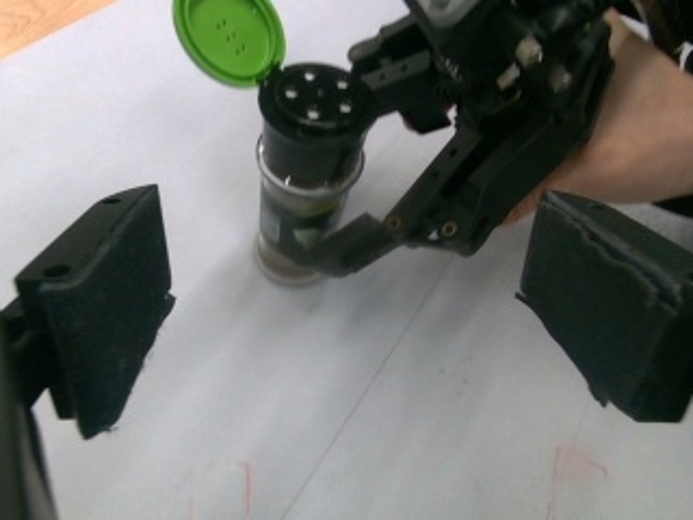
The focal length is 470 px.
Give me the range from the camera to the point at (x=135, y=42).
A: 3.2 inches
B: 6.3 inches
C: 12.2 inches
C
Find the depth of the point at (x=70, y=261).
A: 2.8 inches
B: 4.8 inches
A
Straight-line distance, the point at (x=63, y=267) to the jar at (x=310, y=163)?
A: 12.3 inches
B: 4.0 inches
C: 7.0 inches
B
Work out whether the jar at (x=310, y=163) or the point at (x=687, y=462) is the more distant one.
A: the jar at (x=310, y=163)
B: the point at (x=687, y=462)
B
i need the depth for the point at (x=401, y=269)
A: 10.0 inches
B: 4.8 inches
A
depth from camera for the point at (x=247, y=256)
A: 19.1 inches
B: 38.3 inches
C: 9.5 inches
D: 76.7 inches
C
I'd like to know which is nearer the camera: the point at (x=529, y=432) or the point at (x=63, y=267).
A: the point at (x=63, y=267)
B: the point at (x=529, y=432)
A
